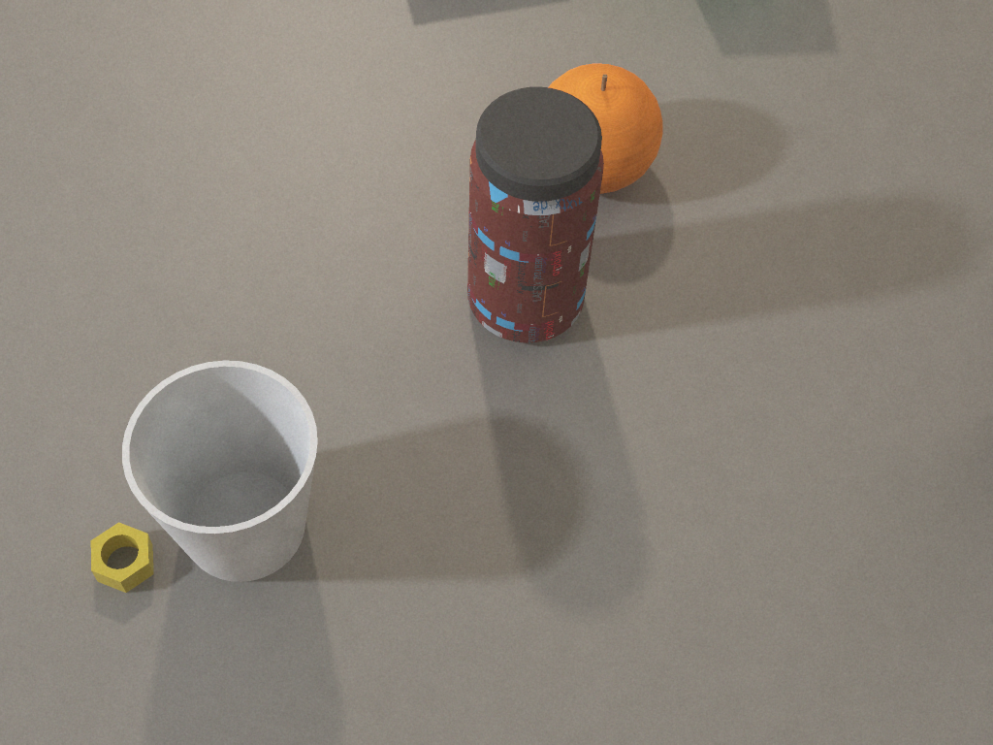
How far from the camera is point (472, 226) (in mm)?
684

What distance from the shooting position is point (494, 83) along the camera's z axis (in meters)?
0.828

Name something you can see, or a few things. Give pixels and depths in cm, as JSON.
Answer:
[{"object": "cup", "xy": [225, 466], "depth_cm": 69.2}]

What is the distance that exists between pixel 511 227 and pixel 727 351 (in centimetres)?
15.3

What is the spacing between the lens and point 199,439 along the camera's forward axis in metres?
0.669

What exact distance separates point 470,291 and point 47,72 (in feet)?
0.939

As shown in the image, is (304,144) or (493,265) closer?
(493,265)

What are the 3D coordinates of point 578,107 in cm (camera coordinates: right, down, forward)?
(3.6, -11.7, 64.8)

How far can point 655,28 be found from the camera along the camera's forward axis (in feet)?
2.795

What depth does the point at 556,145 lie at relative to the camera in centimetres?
63.7

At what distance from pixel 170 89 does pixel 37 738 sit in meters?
0.366

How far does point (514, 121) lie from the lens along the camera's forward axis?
643 millimetres

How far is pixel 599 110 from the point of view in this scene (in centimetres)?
74.1

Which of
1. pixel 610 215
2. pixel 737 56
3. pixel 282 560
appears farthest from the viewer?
pixel 737 56

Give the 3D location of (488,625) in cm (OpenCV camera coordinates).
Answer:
(-0.4, 11.5, 66.8)

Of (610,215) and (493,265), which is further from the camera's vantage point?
(610,215)

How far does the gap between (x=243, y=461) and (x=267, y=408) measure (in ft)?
0.158

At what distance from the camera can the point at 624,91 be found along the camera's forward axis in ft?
2.453
